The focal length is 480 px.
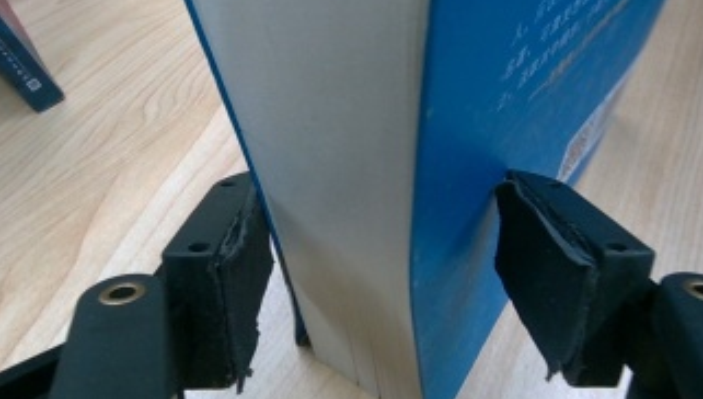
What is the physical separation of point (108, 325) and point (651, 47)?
285mm

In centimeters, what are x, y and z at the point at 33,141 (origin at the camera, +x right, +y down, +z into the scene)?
(-15.0, -2.7, 22.4)

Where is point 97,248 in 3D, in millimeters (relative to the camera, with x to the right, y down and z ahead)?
(-98, 19, 181)

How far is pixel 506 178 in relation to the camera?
0.10m

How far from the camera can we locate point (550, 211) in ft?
0.28

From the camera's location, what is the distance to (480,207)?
0.302 ft

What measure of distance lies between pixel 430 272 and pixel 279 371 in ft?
0.27

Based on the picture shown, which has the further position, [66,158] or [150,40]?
[150,40]

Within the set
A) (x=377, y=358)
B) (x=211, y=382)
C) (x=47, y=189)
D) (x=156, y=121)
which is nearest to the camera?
(x=211, y=382)

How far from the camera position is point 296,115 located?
0.07 m

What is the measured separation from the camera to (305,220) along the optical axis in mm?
86

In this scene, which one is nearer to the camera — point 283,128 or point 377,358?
point 283,128

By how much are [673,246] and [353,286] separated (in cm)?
14.0

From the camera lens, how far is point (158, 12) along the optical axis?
29.8 centimetres

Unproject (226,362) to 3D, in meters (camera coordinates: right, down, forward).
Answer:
(-0.021, 0.028, 0.080)

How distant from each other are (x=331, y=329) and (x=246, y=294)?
0.05m

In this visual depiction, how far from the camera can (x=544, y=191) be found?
9.1 centimetres

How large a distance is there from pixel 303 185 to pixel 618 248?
5.2cm

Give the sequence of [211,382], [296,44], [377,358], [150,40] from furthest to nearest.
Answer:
1. [150,40]
2. [377,358]
3. [211,382]
4. [296,44]

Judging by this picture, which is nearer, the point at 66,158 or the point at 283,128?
the point at 283,128

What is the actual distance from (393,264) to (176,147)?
0.17 m

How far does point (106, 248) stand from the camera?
18.1 cm

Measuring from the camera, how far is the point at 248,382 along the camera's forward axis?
145 millimetres
